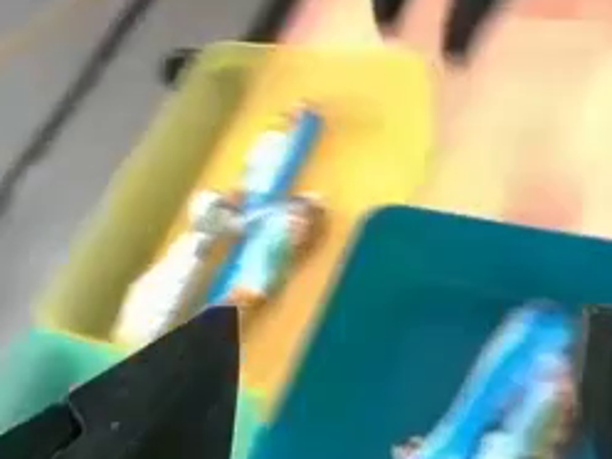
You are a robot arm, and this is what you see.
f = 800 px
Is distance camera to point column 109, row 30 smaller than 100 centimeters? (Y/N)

N

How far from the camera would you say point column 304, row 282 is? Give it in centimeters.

53.5 centimeters

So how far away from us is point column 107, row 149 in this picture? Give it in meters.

2.076 meters

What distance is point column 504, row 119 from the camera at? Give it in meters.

0.570 meters

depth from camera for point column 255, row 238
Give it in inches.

21.1 inches

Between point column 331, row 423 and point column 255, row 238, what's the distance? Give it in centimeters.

13.9 centimeters

